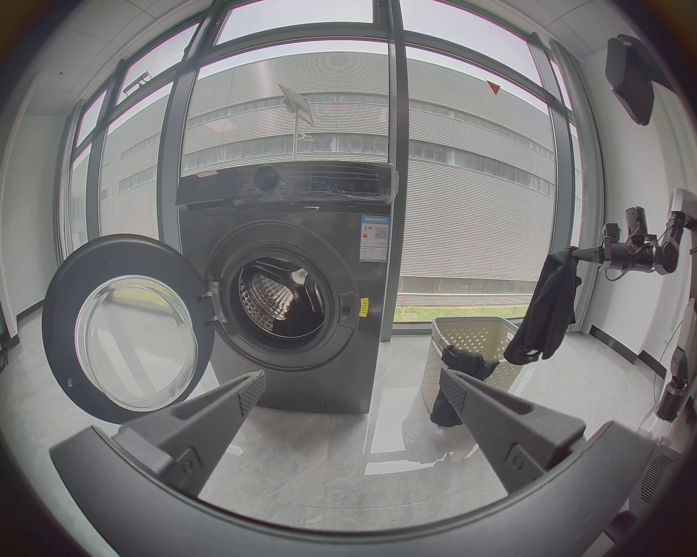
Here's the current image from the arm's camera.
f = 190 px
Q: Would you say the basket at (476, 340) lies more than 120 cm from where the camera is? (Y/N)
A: N
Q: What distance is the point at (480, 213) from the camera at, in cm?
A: Approximately 102.5 cm.
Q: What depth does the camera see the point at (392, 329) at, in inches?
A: Around 46.7 in.
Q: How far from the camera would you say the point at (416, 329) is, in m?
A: It's about 1.200 m away.
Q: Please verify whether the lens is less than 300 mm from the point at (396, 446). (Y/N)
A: N
